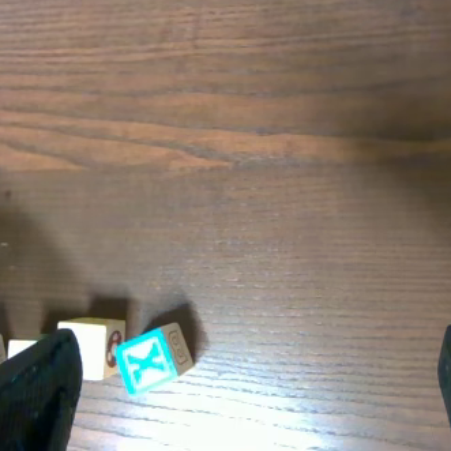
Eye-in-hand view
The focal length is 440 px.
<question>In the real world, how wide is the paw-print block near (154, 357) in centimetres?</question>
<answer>Maybe 3.8 cm.</answer>
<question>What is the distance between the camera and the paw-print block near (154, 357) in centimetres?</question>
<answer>24.0 cm, roughly.</answer>
